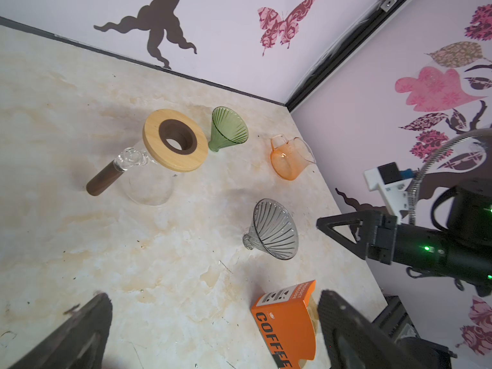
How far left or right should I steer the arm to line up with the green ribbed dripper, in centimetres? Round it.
4 centimetres to the right

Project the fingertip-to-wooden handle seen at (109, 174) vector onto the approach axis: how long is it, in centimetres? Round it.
approx. 20 centimetres

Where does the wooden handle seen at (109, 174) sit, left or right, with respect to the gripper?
left

